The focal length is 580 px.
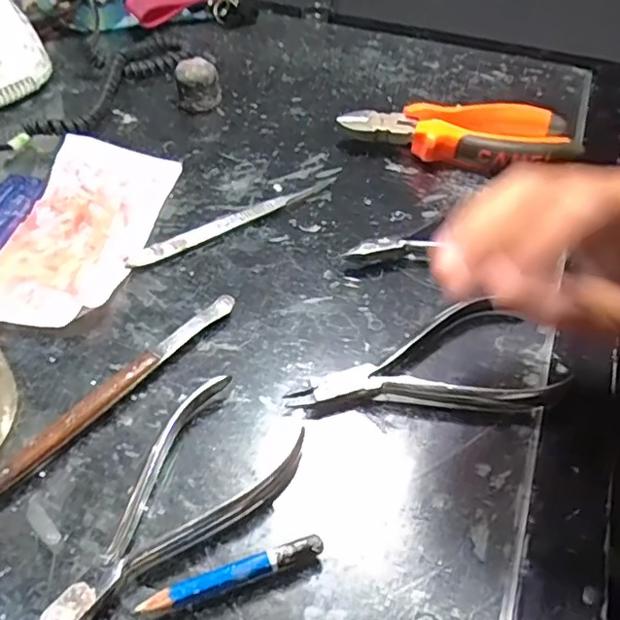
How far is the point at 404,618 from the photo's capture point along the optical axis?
0.20m

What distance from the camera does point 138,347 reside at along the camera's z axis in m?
0.28

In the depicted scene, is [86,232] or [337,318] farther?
[86,232]

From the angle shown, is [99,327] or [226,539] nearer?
[226,539]

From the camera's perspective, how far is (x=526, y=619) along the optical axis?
0.20 meters

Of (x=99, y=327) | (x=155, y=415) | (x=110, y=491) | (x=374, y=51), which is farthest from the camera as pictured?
(x=374, y=51)

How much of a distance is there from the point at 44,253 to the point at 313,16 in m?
0.37

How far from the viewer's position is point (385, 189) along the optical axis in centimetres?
36.2

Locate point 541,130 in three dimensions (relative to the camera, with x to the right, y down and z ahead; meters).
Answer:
(0.159, -0.123, 0.392)

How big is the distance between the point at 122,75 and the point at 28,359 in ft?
0.89

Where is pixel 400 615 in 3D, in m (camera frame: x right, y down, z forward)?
(0.031, 0.106, 0.203)

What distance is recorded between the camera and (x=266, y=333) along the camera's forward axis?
28.6cm

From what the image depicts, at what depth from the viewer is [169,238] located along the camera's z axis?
332 millimetres

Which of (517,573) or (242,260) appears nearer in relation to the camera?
(517,573)

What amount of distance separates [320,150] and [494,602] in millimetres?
286

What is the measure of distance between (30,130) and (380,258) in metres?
0.25

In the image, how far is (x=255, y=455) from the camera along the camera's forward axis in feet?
0.79

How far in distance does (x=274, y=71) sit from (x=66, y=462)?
0.35 m

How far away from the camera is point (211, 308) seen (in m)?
0.29

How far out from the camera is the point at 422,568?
213 mm

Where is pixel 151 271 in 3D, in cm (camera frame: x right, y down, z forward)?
(-8.6, -2.1, 31.1)

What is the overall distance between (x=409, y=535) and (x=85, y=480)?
12.9 cm

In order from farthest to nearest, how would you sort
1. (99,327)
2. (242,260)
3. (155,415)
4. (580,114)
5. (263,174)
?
(580,114), (263,174), (242,260), (99,327), (155,415)
